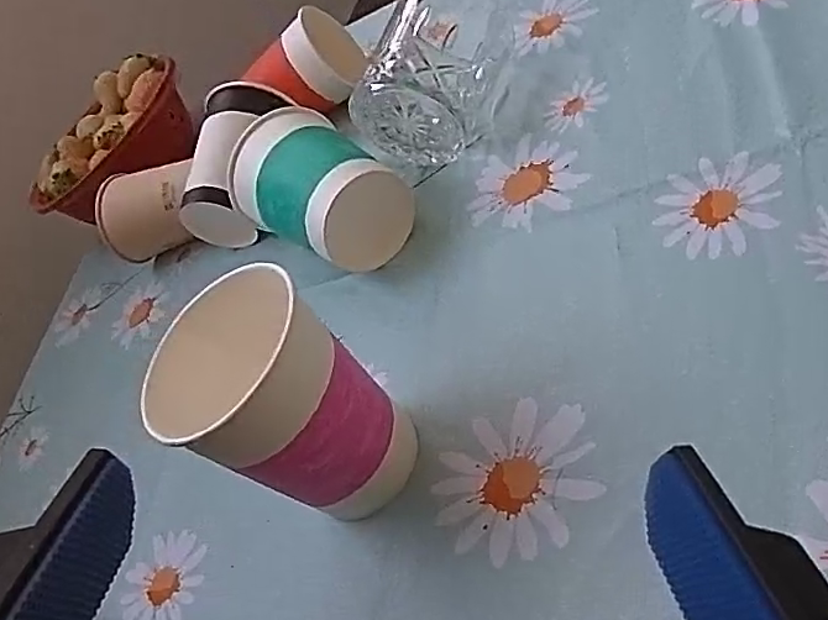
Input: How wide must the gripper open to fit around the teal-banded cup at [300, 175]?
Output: about 5.9 cm
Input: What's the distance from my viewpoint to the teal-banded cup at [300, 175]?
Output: about 37.8 cm
